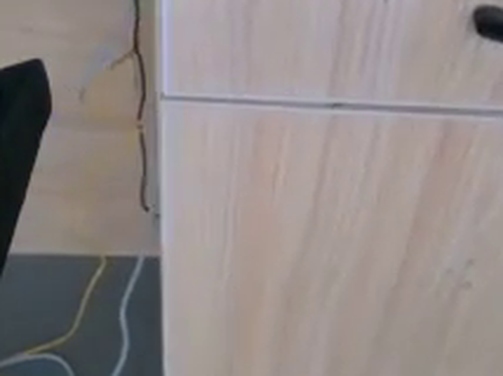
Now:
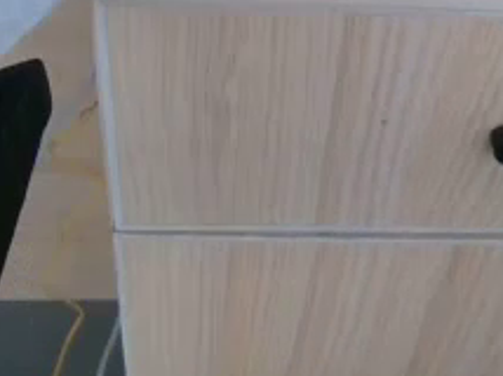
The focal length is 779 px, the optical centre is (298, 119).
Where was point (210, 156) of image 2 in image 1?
[244, 27]
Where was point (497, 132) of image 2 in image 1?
[479, 11]
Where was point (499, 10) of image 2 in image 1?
out of view
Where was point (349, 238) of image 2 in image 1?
[356, 111]
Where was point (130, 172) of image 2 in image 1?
[178, 41]
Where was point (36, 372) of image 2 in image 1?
[59, 318]
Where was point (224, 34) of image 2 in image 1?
out of view
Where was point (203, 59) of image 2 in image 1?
out of view
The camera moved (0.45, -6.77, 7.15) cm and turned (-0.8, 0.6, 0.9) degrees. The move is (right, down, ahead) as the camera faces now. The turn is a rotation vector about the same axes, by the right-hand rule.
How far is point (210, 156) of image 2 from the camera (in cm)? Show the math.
Same point in image 1: (244, 27)
Lens distortion: small
Corrected for the turn = (244, 27) rotated by (0.8, -0.6, -0.9) degrees = (234, 17)
Disparity in y = 17 - 156 = -139 px
Pixels from centre = 17 - 119 = -102 px
Depth = (focal length * move down - pixels from centre * move ahead) / disparity = (779 * (-6.77) - (-102) * 7.15) / (-139) = (-5273.83 - (-729.3)) / (-139) = -4544.53 / (-139) = 32.7 cm
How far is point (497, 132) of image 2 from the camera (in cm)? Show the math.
Same point in image 1: (479, 11)
Lens distortion: small
Corrected for the turn = (479, 11) rotated by (0.8, -0.6, -0.9) degrees = (469, -3)
Disparity in y = -3 - 132 = -135 px
Pixels from centre = -3 - 119 = -122 px
Depth = (focal length * move down - pixels from centre * move ahead) / disparity = (779 * (-6.77) - (-122) * 7.15) / (-135) = (-5273.83 - (-872.3)) / (-135) = -4401.53 / (-135) = 32.6 cm
